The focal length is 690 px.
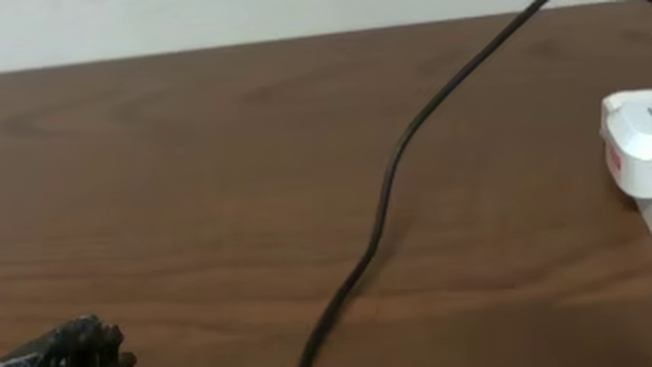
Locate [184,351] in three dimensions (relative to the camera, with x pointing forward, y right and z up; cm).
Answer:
(34.4, -6.4, -7.8)

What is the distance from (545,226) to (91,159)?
1.067 ft

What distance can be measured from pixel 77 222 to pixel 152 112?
0.435 feet

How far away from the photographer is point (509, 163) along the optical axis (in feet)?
1.340

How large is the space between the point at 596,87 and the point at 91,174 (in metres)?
0.354

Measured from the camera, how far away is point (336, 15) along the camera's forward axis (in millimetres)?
611

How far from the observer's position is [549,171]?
39.4 cm

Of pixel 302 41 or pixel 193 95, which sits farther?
pixel 302 41

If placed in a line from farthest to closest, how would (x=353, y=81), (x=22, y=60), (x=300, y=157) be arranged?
(x=22, y=60) > (x=353, y=81) > (x=300, y=157)

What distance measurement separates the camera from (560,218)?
0.360 m

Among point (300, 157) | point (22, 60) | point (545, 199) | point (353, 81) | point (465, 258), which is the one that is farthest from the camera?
point (22, 60)

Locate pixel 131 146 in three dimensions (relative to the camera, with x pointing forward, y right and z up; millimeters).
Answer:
(520, -136, 28)

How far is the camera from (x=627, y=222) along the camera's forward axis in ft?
1.130

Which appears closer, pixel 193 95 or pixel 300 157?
pixel 300 157

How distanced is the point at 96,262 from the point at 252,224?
0.288 ft

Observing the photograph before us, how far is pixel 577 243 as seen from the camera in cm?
34.0

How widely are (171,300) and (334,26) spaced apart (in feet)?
1.068

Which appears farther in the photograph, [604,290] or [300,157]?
[300,157]

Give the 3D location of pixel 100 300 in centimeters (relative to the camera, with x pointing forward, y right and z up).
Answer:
(38.8, -11.5, -6.0)

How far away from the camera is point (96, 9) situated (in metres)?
0.629

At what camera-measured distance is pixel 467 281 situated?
338mm

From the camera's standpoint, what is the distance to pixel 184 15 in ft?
2.050

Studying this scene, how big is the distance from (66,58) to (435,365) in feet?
1.625
